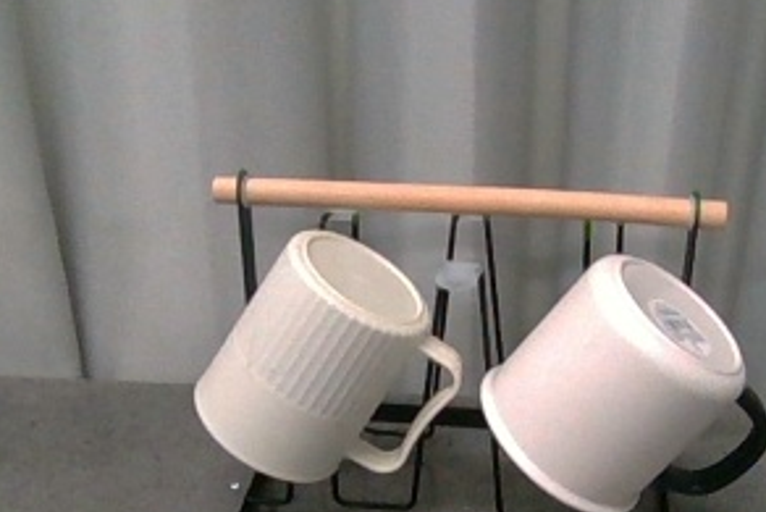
The distance between the lens and the small white cup @ column 630, row 366 is 0.439 m.
Width-wise, the small white cup @ column 630, row 366 comes in at 0.114 m.
